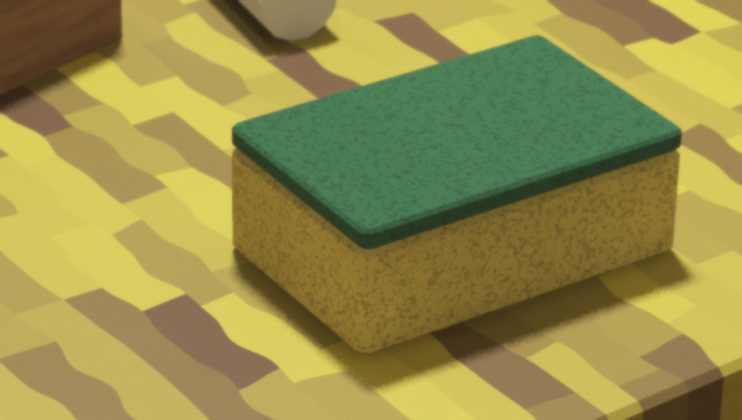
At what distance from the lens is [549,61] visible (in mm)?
821

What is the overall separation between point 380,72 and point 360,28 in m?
0.03

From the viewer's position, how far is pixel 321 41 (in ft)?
2.98

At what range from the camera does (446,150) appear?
30.65 inches

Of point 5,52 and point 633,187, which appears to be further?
point 5,52

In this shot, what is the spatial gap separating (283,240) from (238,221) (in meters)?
0.02

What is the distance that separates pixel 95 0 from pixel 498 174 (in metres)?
0.18

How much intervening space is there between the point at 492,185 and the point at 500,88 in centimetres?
5.1

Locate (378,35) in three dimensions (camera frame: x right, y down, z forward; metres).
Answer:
(0.002, -0.052, 0.913)

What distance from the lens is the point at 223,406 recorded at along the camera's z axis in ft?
2.44

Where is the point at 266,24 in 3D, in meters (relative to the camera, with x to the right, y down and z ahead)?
(-0.030, -0.054, 0.900)

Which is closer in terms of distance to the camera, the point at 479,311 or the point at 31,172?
the point at 479,311

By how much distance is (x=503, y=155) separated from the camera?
777 mm

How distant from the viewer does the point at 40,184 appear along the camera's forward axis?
0.83 m

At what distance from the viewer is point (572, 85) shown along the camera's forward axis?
2.656 ft

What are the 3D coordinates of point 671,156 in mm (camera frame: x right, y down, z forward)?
(77, -14, 792)

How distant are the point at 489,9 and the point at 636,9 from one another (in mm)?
44

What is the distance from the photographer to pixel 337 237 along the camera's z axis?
75.5cm

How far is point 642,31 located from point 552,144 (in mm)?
146

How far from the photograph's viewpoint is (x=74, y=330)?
2.532ft
